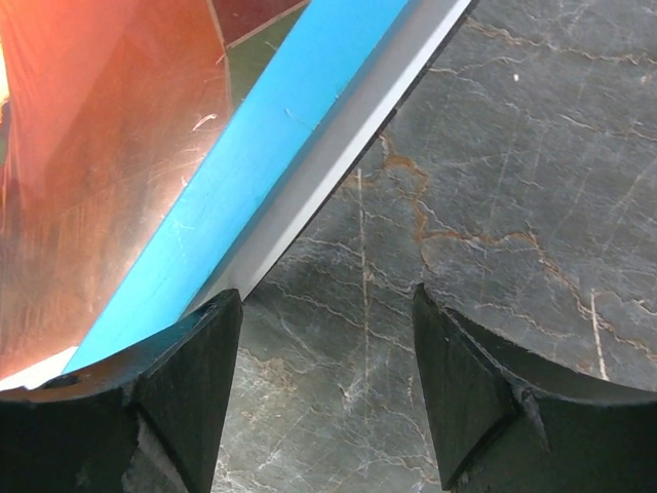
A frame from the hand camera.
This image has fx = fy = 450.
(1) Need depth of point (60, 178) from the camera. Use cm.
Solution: 14.9
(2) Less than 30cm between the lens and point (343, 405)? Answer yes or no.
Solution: Yes.
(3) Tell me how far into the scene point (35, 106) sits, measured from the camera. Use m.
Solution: 0.145
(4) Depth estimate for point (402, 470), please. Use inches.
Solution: 6.4
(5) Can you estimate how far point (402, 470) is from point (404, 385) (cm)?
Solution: 3.4
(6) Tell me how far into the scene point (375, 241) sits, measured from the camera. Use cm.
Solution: 15.1
